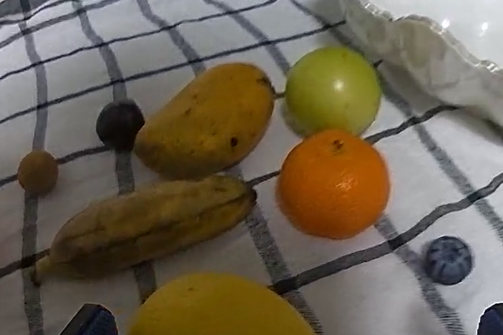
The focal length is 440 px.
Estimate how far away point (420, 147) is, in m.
0.23
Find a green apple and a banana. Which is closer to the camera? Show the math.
Green apple: pixel (332, 91), depth ≈ 20.6 cm
Banana: pixel (155, 227), depth ≈ 16.8 cm
Depths: 16.8 < 20.6
Closer: banana
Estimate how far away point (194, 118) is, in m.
0.20
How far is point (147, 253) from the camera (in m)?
0.17
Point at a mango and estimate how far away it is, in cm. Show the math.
Pixel: (209, 119)
Endpoints: (155, 172), (267, 78)
Size in pixels = √((267 − 155)² + (172 − 78)²) = 146 px
Actual size ≈ 7.1 cm
Depth = focal length × actual size ÷ size in pixels = 440 × 7.1 ÷ 146 = 21.4 cm
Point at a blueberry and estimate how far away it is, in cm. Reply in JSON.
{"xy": [450, 259], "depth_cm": 17.1}
